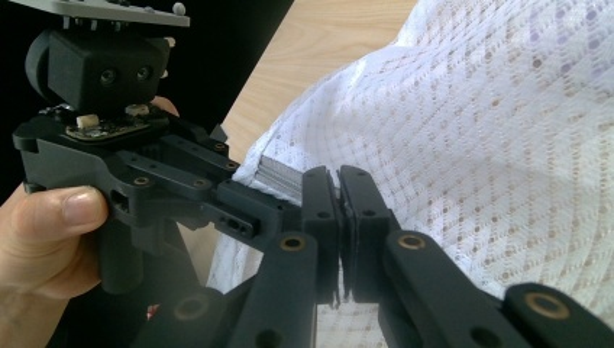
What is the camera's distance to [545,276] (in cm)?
10.6

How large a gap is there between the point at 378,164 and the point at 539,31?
89mm

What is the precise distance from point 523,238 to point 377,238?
2.89 inches

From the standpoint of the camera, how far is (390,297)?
0.244 feet

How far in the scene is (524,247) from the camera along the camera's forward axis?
0.372 ft

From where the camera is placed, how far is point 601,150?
10.5 cm

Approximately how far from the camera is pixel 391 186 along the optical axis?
6.51 inches

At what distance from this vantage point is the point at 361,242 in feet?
0.25

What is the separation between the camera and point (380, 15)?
23.5cm

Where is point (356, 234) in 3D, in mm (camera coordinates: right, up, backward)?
(13, -15, -77)

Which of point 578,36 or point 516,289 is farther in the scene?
point 578,36

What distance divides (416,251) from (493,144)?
0.09m

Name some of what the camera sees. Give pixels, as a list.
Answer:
- grey zipper strip (280, 174)

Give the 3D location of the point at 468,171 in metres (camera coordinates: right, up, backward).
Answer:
(0.072, 0.001, -0.138)

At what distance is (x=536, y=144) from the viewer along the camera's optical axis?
0.12 meters

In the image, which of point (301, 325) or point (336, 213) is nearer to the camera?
point (301, 325)

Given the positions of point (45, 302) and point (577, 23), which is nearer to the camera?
point (577, 23)

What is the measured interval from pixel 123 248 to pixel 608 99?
0.729 ft
